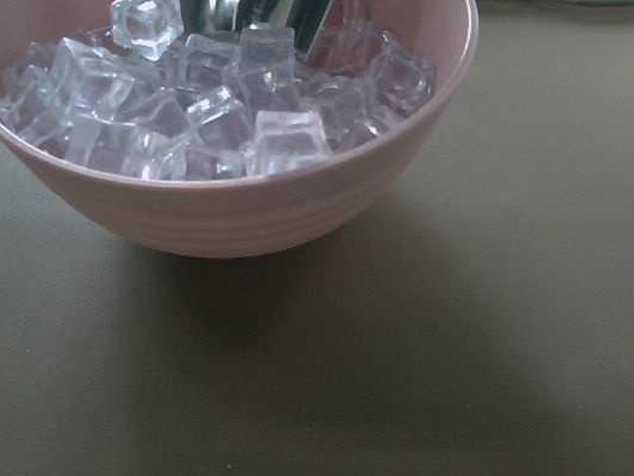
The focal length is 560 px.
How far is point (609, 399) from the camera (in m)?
0.216
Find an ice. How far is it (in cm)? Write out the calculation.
Position in the image: (145, 15)
Endpoints: (113, 2), (179, 34)
Size in the image = √((179 − 113)² + (34 − 2)²) = 73 px
True size ≈ 3.6 cm
Distance from the camera = focal length × true size / size in the image = 560 × 3.6 / 73 = 27.6 cm
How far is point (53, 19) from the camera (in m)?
0.258
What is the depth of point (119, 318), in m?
0.246
